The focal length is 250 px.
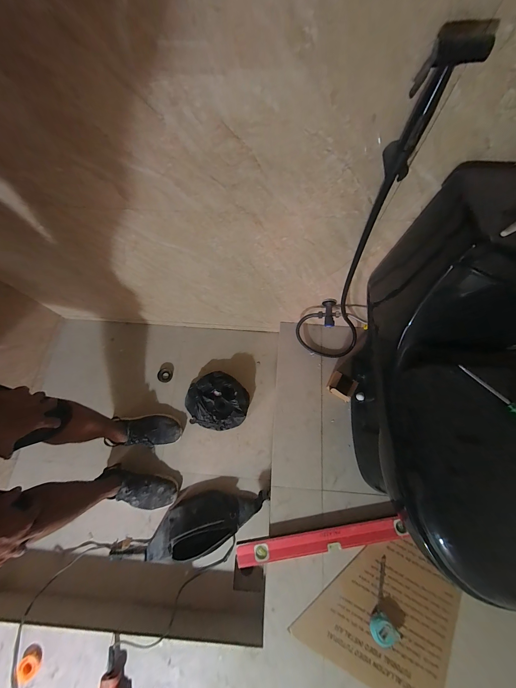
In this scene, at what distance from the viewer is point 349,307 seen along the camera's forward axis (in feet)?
2.837

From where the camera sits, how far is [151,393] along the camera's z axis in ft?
3.387

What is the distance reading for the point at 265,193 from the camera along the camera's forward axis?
47.0 centimetres

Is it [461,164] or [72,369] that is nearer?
[461,164]

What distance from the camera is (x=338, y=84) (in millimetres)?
324

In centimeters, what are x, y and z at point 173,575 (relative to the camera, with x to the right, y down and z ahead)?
(-28.2, 76.9, 81.7)

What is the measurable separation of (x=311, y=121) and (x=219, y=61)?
0.455 ft

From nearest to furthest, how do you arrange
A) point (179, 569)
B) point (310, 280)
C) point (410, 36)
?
point (410, 36), point (310, 280), point (179, 569)

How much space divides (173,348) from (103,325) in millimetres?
352

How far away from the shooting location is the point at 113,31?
0.297m

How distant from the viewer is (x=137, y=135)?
39.4cm

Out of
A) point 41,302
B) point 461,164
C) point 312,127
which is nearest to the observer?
point 312,127

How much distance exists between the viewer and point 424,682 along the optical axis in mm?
643

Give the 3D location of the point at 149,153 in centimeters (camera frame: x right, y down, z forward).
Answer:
(-18.4, -32.4, 41.8)

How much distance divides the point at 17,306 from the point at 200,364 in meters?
0.707

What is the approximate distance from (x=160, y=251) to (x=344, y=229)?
0.459 m

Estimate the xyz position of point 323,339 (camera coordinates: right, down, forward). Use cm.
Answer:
(26.0, -1.8, 98.2)

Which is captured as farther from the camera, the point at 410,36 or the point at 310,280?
the point at 310,280

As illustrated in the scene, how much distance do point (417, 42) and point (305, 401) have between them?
82.9 cm

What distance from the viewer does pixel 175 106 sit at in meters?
0.356

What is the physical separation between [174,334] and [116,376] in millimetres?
300

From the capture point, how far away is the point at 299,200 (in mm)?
482

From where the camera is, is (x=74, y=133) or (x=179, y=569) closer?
(x=74, y=133)
